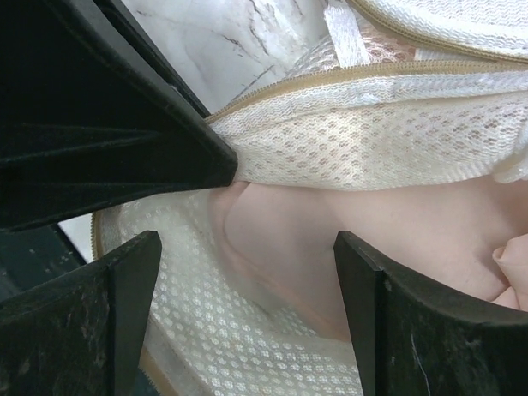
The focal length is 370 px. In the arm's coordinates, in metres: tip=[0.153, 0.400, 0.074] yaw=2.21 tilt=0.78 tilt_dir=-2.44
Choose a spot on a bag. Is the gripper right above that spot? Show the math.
Bag: pixel (498, 109)
Where the gripper would land: (245, 238)
Error right in the image ≈ 0.080 m
Error up in the image ≈ 0.046 m
Image right, in the arm's axes = (cos(yaw), sin(yaw)) = (cos(2.21), sin(2.21)) = (-0.597, 0.803)
Image up, in the arm's axes = (-sin(yaw), cos(yaw)) = (-0.803, -0.597)
Move = error right × image right + error up × image up = 0.080 × (-0.597, 0.803) + 0.046 × (-0.803, -0.597) = (-0.085, 0.037) m
Goal = tip + move = (0.153, 0.400) + (-0.085, 0.037) = (0.068, 0.437) m
Length of the move = √((-0.085)² + 0.037²) = 0.093 m
Lined up (within 0.02 m)? 0.093 ≥ 0.02, so no
